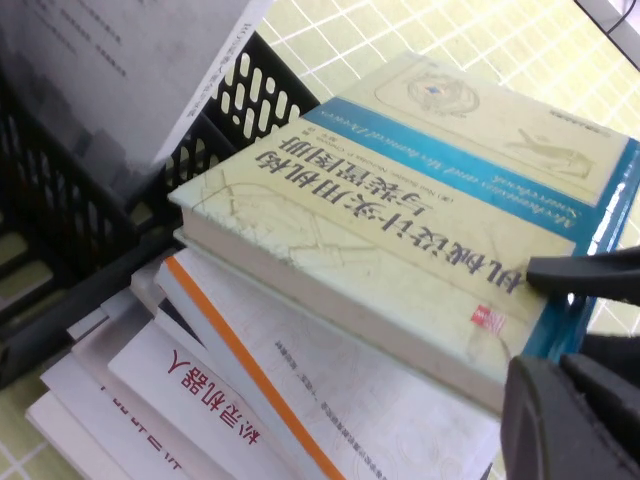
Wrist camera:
The point at 64,437 lies at roughly 34.0 cm from the camera.
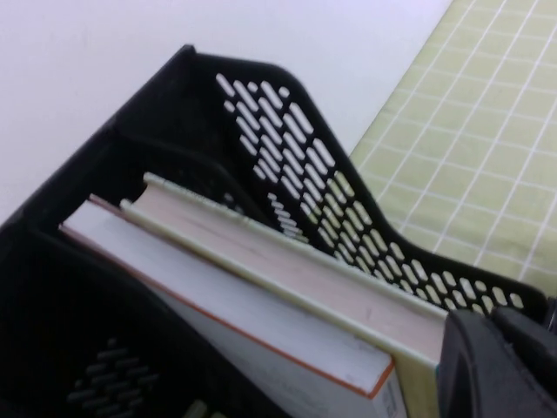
The point at 228,140 lies at roughly 42.3 cm from the camera.
